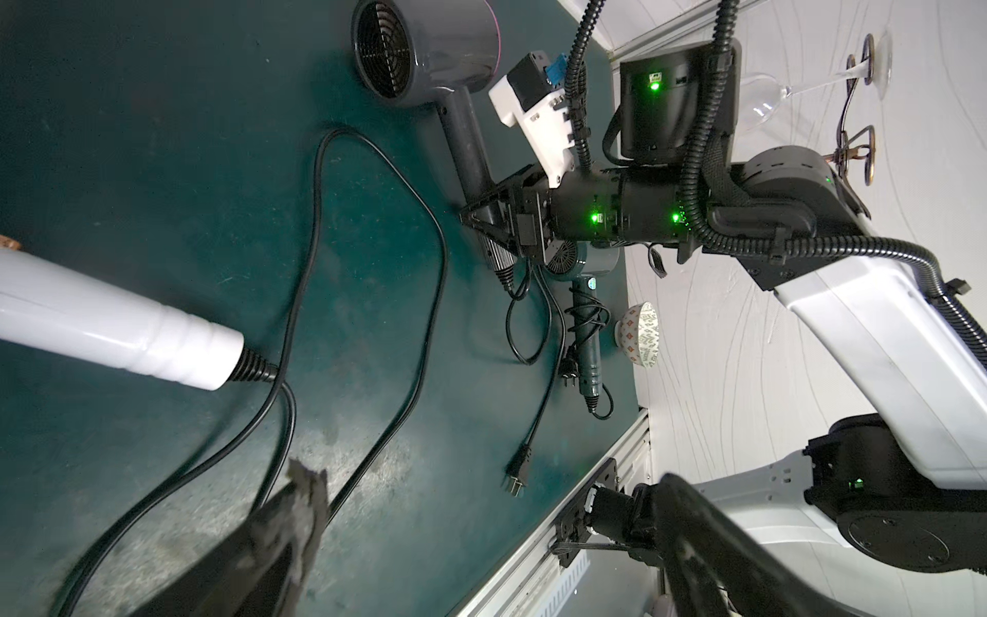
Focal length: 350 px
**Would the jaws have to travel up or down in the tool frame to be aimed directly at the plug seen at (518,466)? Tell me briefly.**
Move down.

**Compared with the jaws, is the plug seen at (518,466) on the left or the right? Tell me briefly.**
The plug seen at (518,466) lies to the gripper's right.

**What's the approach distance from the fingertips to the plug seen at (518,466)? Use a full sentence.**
Ignoring sideways offset, the plug seen at (518,466) is ahead of the fingertips along the gripper's pointing direction by 22.6 centimetres.

